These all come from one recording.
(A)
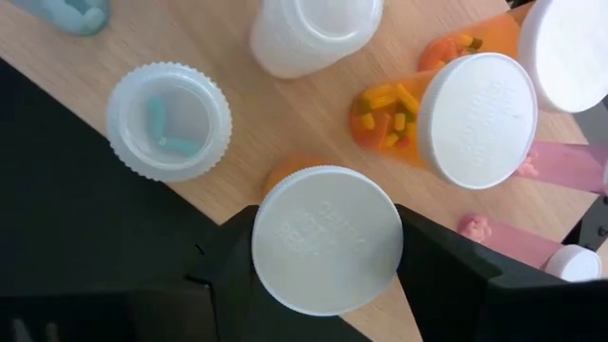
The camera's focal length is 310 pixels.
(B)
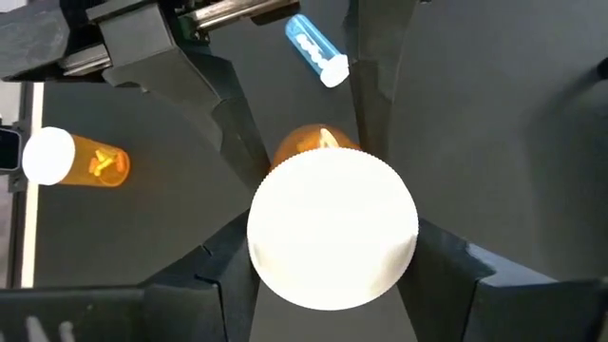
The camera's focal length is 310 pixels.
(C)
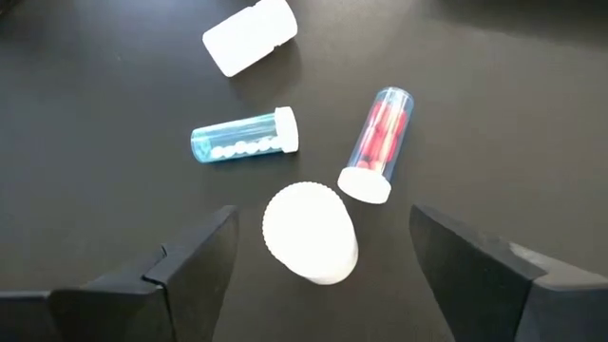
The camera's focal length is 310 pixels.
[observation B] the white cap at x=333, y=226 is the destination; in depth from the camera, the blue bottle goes closer
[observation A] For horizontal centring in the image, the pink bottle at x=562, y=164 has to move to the left.
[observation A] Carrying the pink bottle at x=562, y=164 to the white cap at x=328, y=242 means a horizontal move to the left in the frame.
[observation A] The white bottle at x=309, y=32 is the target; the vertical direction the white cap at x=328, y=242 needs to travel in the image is up.
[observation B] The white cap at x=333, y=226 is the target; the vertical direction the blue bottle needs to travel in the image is down.
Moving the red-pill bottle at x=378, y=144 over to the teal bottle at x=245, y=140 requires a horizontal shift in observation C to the left.
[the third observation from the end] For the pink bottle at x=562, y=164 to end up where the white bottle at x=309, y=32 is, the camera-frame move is 13.4 cm left, 3.7 cm up and 7.1 cm back.
